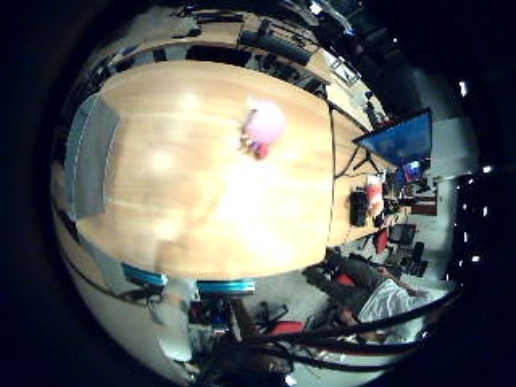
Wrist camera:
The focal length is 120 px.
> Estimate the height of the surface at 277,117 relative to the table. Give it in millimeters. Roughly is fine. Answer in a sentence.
It's 87 mm up.
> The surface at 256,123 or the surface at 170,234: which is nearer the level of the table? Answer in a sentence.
It's the surface at 170,234.
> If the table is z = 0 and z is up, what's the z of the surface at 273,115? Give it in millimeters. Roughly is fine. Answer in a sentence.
Its height is 89 mm.
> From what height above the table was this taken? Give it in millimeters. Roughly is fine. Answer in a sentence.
It's 342 mm up.
